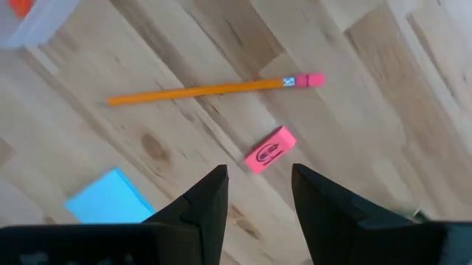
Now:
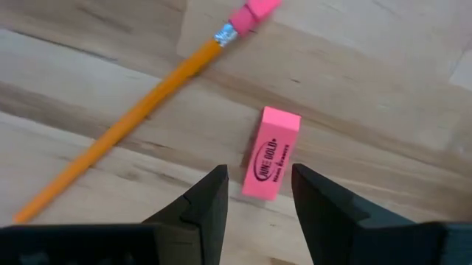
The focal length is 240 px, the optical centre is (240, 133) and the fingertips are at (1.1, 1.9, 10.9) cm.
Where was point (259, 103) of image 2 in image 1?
[281, 122]
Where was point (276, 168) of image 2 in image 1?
[269, 158]
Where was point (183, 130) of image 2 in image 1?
[234, 111]
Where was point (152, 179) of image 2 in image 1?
[199, 125]
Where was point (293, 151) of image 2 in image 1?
[282, 155]
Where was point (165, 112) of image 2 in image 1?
[232, 97]
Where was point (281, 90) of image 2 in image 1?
[296, 123]
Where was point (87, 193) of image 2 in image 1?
[158, 111]
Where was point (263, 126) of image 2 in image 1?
[276, 135]
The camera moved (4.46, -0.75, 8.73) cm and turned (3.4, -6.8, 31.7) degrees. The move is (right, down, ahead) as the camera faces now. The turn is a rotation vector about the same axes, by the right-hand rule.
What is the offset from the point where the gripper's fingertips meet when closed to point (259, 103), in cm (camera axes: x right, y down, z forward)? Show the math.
Same point in image 1: (281, 122)
Lens distortion: small
Corrected for the turn = (281, 122) rotated by (-3.4, 6.8, -31.7) degrees = (301, 107)
Shift in x = 301 − 259 = 42 px
Pixels from centre = 301 − 240 = 61 px
Depth = (focal length × move right − pixels from centre × move ahead) ÷ shift = (240 × 4.46 − 61 × 8.73) ÷ 42 = (1070.4 − 532.53) ÷ 42 = 537.87 ÷ 42 = 12.8 cm
Right of the camera = (x − centre x) × depth ÷ focal length = (259 − 240) × 12.8 ÷ 240 = 1.0 cm
Down from the camera = (y − centre y) × depth ÷ focal length = (103 − 133) × 12.8 ÷ 240 = -1.6 cm
From the fingertips = (right, down, depth) − fingertips = (1.0, -1.6, 12.8) − (1.1, 1.9, 10.9) = (-0.1, -3.5, 1.9) cm
Between the fingers? no
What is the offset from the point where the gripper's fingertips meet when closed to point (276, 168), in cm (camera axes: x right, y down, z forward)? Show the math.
Same point in image 1: (269, 158)
Lens distortion: small
Corrected for the turn = (269, 158) rotated by (-3.4, 6.8, -31.7) degrees = (310, 145)
Shift in x = 310 − 276 = 34 px
Pixels from centre = 310 − 240 = 70 px
Depth = (focal length × move right − pixels from centre × move ahead) ÷ shift = (240 × 4.46 − 70 × 8.73) ÷ 34 = (1070.4 − 611.1) ÷ 34 = 459.3 ÷ 34 = 13.5 cm
Right of the camera = (x − centre x) × depth ÷ focal length = (276 − 240) × 13.5 ÷ 240 = 2.0 cm
Down from the camera = (y − centre y) × depth ÷ focal length = (168 − 133) × 13.5 ÷ 240 = 2.0 cm
From the fingertips = (right, down, depth) − fingertips = (2.0, 2.0, 13.5) − (1.1, 1.9, 10.9) = (0.9, 0.1, 2.6) cm
Between the fingers? no
